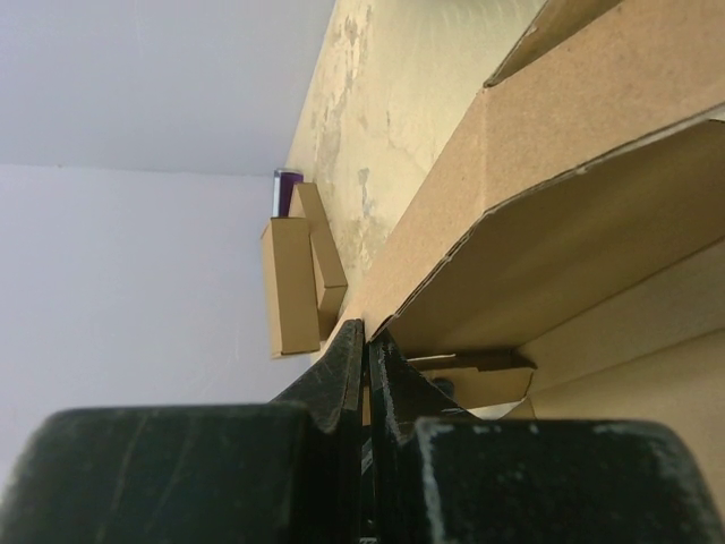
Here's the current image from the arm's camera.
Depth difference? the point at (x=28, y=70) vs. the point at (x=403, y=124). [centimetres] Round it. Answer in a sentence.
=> The point at (x=28, y=70) is farther by 18cm.
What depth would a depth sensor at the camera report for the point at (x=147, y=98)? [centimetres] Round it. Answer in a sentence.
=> Its depth is about 66cm.
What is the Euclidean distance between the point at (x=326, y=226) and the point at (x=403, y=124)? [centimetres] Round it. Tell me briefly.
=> Just about 25cm.
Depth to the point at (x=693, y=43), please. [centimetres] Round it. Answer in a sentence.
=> It's roughly 7cm from the lens.
